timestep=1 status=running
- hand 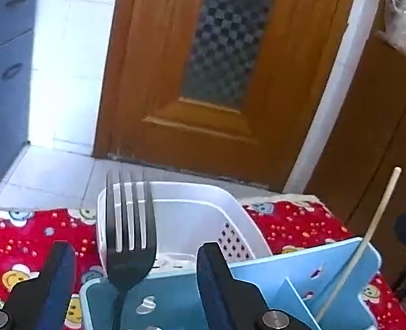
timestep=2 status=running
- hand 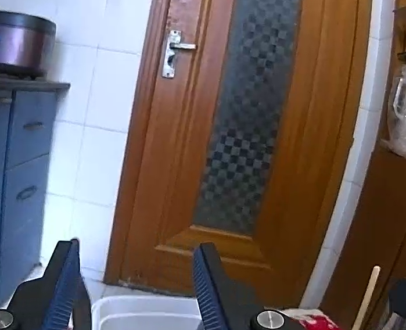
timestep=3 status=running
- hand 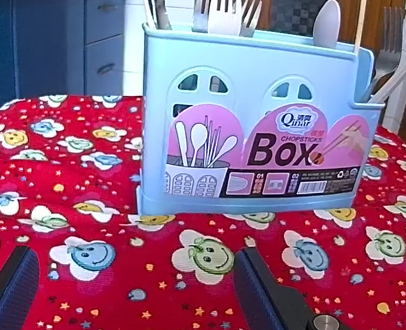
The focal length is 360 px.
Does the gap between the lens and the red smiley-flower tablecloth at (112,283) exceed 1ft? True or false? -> False
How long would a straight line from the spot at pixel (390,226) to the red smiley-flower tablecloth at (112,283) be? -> Roughly 0.7ft
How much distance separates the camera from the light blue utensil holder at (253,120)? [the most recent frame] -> Roughly 0.8ft
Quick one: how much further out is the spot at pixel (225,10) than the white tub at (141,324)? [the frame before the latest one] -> Roughly 3.1ft
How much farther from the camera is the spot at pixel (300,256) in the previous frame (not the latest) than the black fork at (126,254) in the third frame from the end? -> 4.3ft
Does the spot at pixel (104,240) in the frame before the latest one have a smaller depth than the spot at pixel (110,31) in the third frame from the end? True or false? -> False
